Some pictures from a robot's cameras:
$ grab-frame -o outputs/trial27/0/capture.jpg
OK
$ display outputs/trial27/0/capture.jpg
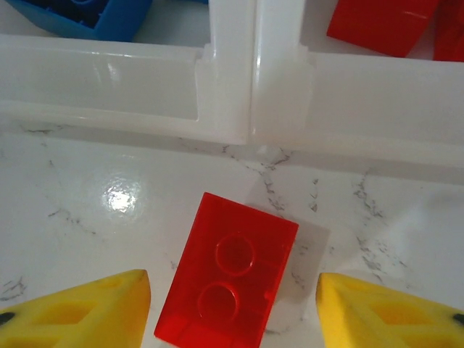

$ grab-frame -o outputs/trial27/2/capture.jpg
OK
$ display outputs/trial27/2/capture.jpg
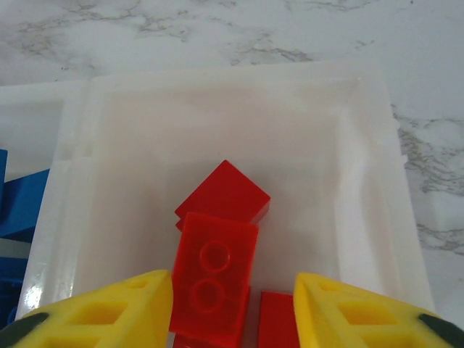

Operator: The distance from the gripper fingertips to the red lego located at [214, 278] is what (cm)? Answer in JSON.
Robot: {"value_cm": 1.9}
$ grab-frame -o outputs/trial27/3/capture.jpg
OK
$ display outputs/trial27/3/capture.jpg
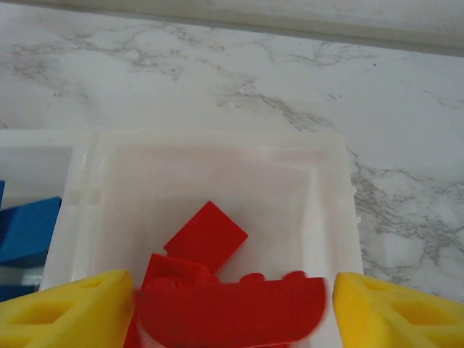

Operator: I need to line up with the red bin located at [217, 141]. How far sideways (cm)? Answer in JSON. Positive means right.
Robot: {"right_cm": -0.8}
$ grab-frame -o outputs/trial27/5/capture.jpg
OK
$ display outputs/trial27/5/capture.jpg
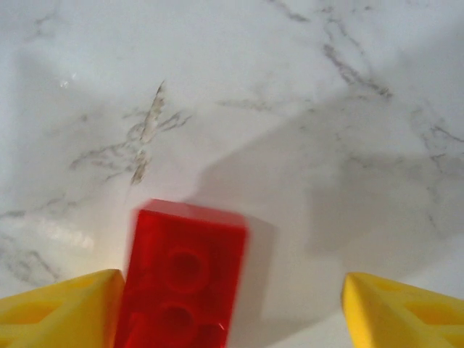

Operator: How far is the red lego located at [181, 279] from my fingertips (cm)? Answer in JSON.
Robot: {"value_cm": 2.1}
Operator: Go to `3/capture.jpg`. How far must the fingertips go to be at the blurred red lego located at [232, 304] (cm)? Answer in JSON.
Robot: {"value_cm": 0.6}
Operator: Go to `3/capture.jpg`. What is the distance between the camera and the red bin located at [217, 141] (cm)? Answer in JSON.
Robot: {"value_cm": 13.9}
